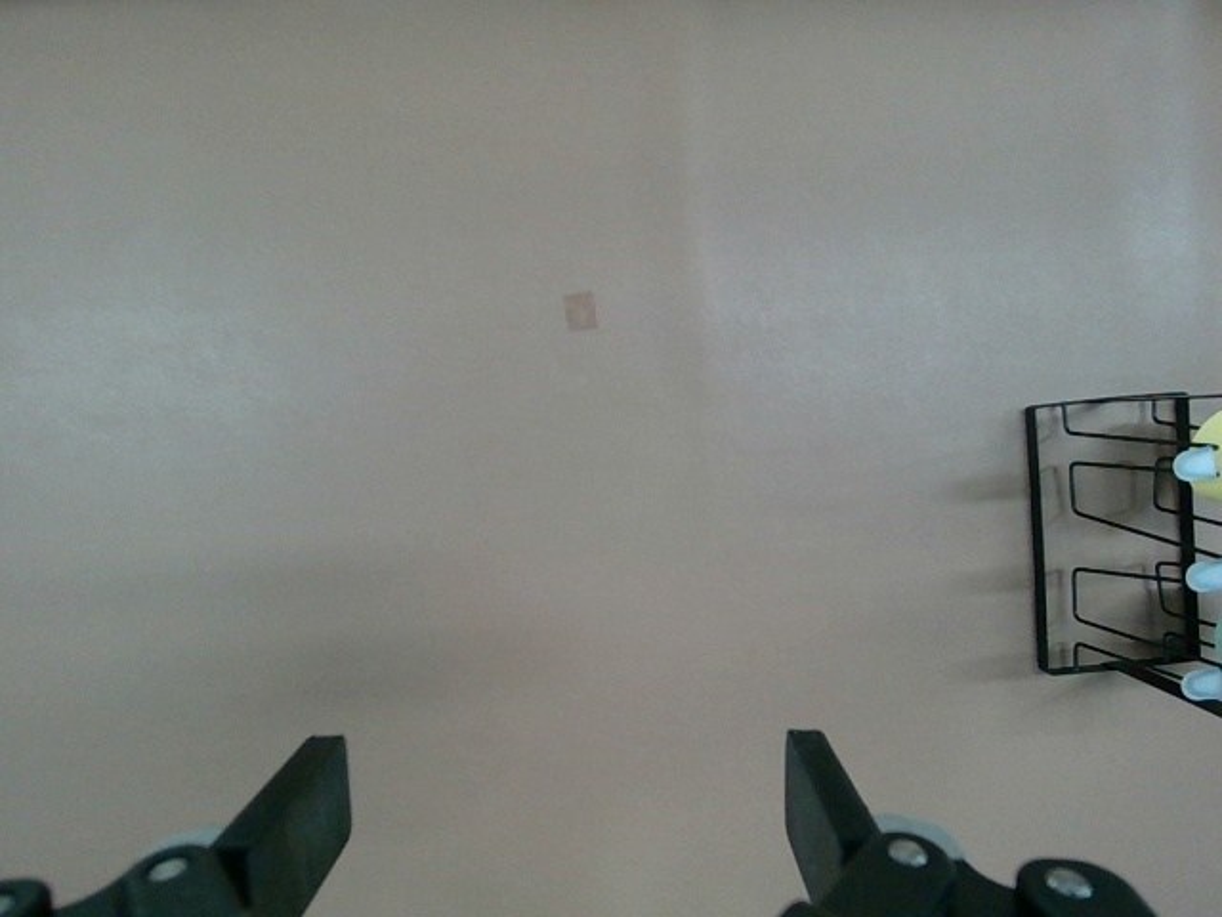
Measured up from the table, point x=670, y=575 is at 0.000m.
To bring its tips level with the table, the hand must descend 0.439m.
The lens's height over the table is 0.600m.
